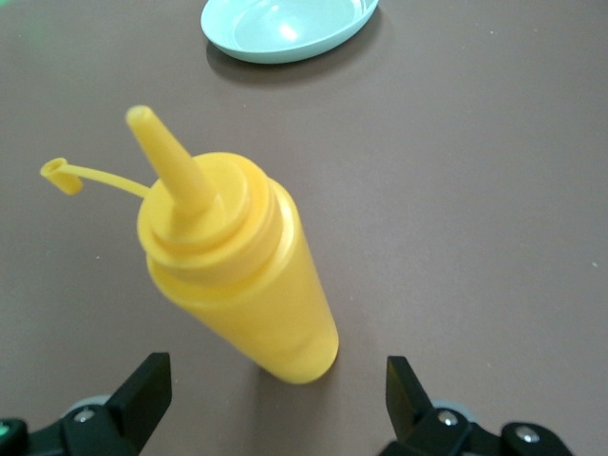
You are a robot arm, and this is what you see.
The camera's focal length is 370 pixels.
[request] Relative to pixel (239, 310), how far back does pixel (540, 297) sit? Report lengths in centimeters.
[reply] 11.2 cm
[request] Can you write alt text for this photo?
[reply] A robot gripper's view of a yellow squeeze bottle standing on a grey-brown surface, with a turquoise dish at the top edge.
[request] How much distance lies between pixel (171, 254) and the yellow squeeze bottle seen at (237, 276), point to point? Report lengths in centimeters.
[reply] 1.8 cm
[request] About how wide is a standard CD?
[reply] A standard CD is about 12 centimetres across.
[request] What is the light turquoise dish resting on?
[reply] The dish is resting on a plain grey-brown surface.
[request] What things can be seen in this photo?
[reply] There is a yellow squeeze bottle with an attached cap, part of a light turquoise dish, and two black gripper fingers, all against a grey-brown surface.
[request] I want to know how far the yellow squeeze bottle seen at (237, 276) is from the camera. Report lengths in centimeters.
[reply] 9.4 cm
